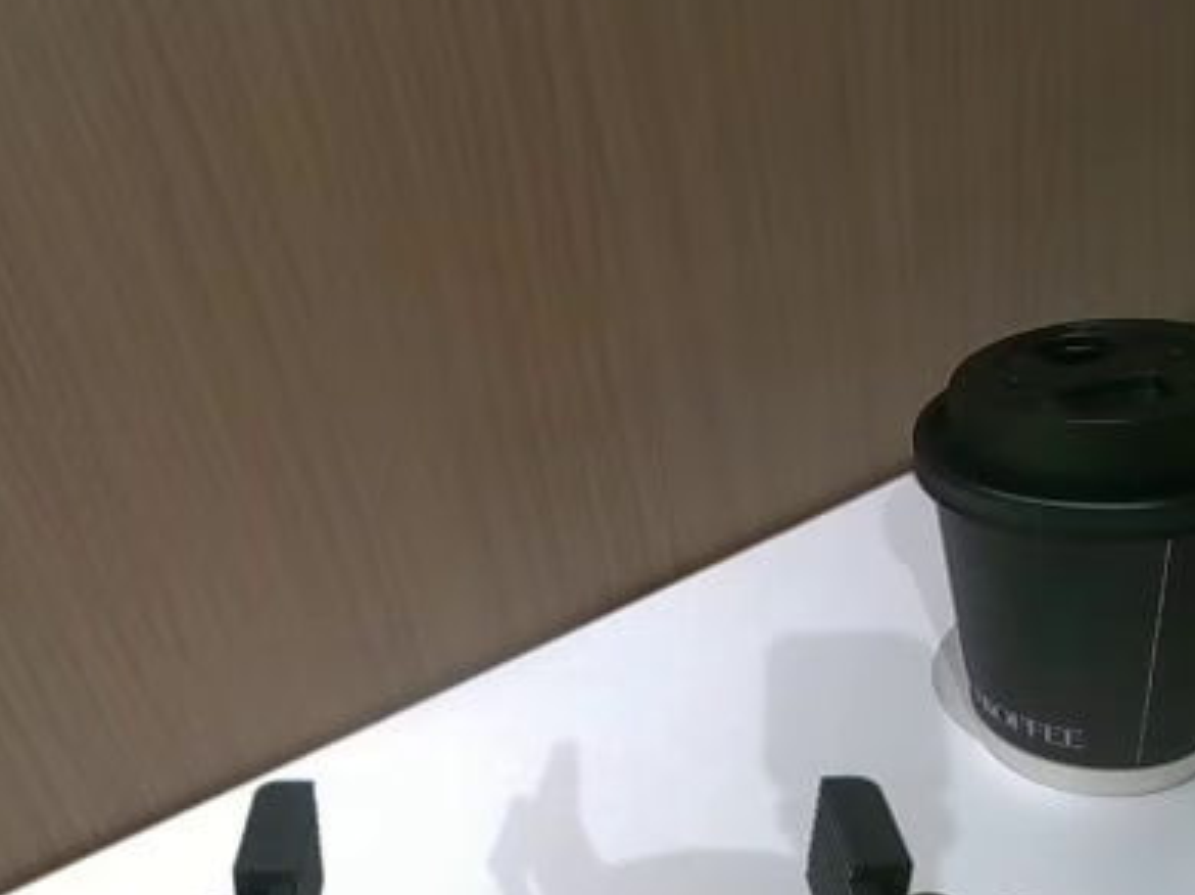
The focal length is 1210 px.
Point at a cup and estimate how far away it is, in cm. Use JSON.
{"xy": [1110, 568], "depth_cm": 26.9}
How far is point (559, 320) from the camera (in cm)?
39.2
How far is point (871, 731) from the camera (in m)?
0.355
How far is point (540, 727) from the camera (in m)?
0.388
